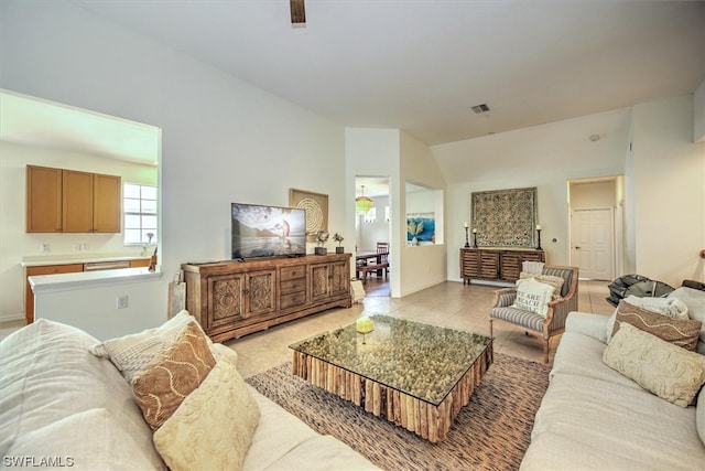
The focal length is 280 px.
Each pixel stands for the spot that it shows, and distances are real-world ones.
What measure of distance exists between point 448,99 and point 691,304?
136 inches

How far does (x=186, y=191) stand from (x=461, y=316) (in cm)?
400

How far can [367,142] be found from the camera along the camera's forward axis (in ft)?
17.6

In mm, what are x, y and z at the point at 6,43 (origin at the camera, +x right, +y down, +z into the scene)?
(-2681, -1483, 2152)

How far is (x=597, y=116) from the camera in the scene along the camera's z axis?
4.75 metres

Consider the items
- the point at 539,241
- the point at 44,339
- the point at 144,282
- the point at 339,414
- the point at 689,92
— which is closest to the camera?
the point at 44,339

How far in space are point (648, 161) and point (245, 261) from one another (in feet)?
19.3

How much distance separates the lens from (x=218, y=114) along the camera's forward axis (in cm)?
345

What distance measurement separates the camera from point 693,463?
1.02 metres

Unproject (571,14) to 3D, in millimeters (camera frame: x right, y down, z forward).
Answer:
(1951, -1966, 2482)

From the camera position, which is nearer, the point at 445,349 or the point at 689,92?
the point at 445,349

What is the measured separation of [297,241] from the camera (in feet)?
13.2

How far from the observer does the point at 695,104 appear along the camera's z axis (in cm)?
378

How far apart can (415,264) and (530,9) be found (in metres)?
4.34

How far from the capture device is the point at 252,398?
126cm

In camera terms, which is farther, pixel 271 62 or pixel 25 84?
pixel 271 62

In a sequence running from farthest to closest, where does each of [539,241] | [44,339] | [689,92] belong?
[539,241] → [689,92] → [44,339]

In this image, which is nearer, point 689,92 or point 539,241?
point 689,92

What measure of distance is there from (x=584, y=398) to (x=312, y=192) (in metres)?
3.97

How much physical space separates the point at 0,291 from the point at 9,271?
29 cm

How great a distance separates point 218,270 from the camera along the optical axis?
2.98 meters

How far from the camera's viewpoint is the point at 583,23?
259 centimetres

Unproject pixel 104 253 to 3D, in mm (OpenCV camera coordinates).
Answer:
(-4375, 310, 4898)
